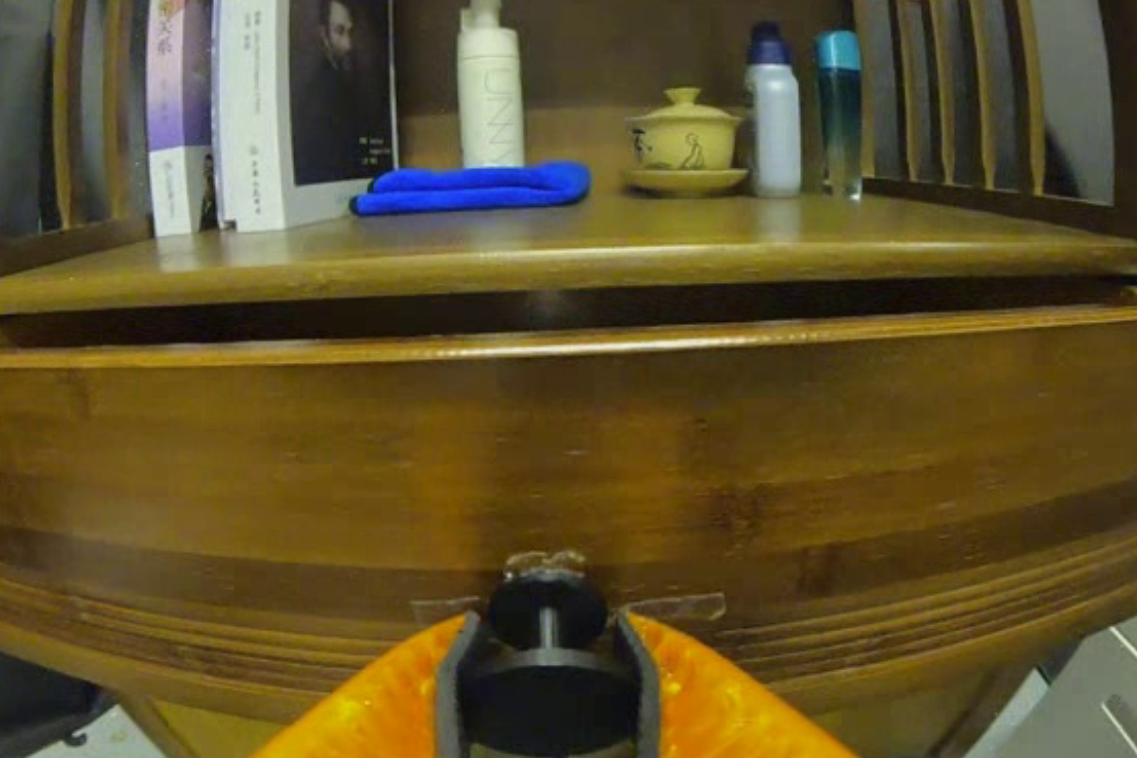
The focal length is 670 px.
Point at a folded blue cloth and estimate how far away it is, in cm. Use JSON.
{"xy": [475, 185], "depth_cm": 40.1}
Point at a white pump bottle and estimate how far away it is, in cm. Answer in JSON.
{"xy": [487, 79], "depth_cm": 41.7}
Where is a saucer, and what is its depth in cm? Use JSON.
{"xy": [686, 183], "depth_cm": 42.1}
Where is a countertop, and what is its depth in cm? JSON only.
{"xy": [549, 243], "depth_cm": 23.4}
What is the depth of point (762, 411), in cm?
13.9
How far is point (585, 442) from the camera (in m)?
0.141
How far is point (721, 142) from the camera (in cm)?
41.5
